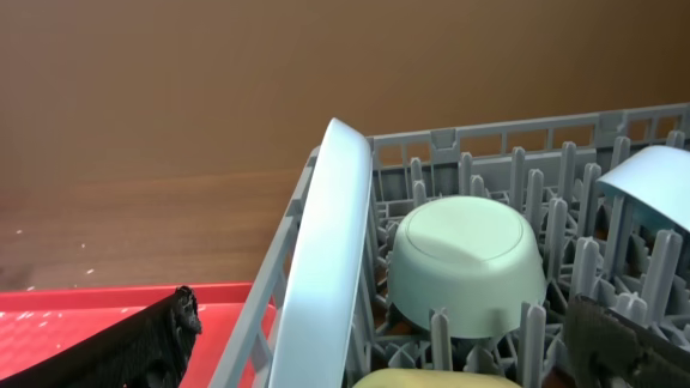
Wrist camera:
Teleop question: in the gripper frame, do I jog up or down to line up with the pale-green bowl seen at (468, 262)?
The gripper should go down.
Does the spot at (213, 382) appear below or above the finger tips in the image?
The spot at (213, 382) appears below the finger tips in the image.
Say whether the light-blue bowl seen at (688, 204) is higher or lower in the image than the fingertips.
In the image, the light-blue bowl seen at (688, 204) appears higher than the fingertips.
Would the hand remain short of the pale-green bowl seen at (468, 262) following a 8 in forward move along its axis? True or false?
false
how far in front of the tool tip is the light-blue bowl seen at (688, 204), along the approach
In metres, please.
0.144 m along the approach axis.
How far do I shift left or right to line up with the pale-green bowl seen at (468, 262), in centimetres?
It's 5.6 cm right.
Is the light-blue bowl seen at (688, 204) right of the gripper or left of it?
That's right.
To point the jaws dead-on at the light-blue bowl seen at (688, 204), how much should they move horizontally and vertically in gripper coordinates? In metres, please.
You'd move 0.195 m right and 0.050 m down.
